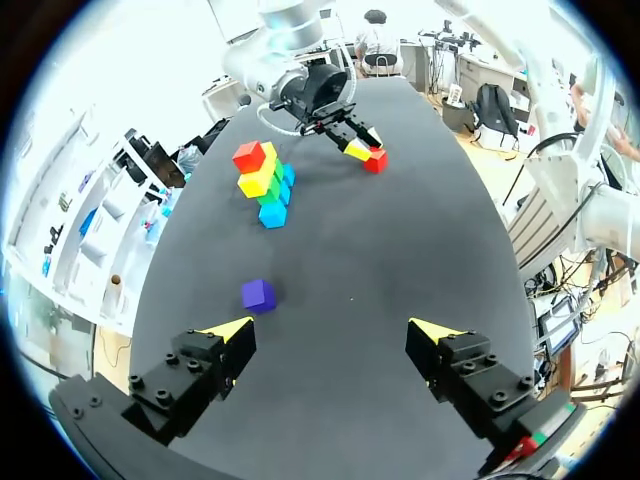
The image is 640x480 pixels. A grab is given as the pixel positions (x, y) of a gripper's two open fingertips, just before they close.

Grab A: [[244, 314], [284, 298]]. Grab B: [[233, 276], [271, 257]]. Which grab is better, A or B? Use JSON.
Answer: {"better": "A", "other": "misses"}

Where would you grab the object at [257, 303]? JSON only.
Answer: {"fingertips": [[253, 329], [272, 270]]}

